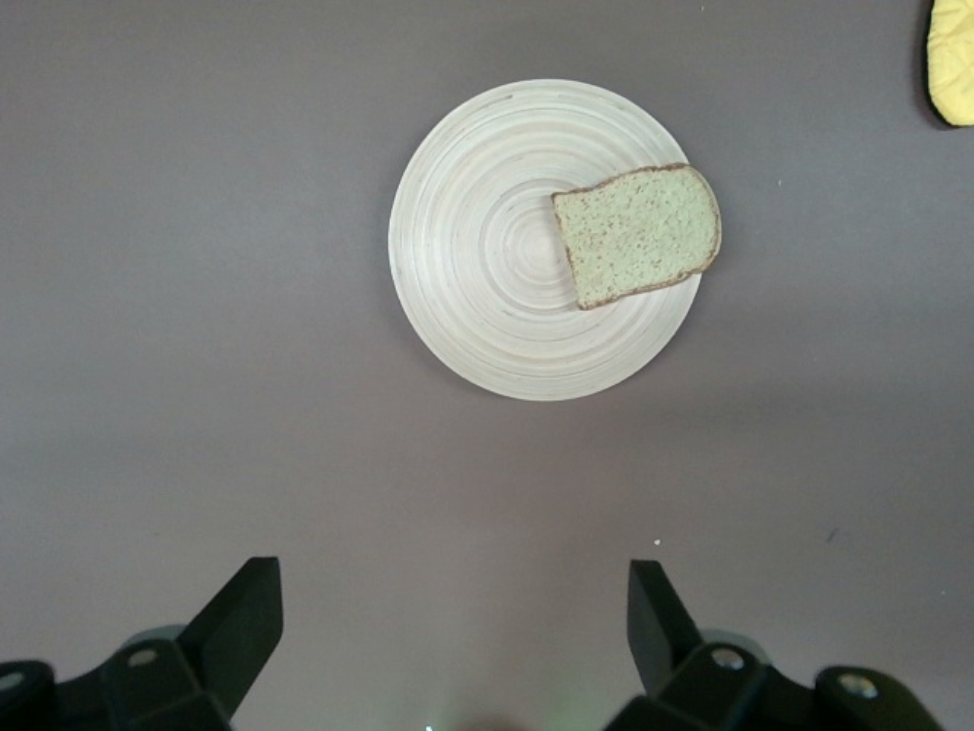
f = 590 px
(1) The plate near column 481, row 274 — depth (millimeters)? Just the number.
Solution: 604
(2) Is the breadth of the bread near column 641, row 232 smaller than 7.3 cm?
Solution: no
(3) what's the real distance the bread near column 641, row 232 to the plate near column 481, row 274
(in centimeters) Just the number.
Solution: 16.2
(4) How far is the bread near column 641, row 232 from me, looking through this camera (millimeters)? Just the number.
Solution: 553
